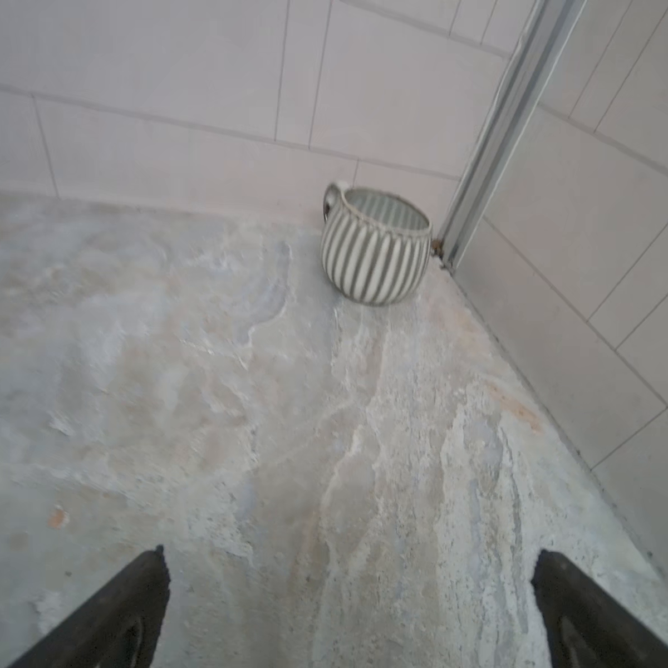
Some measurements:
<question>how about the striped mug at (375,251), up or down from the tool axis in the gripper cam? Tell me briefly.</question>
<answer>Direction: up.</answer>
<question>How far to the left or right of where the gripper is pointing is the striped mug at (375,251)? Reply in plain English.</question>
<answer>0.027 meters to the right to line up with the striped mug at (375,251).</answer>
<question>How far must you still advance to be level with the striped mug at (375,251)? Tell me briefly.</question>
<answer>Still 0.254 meters.</answer>
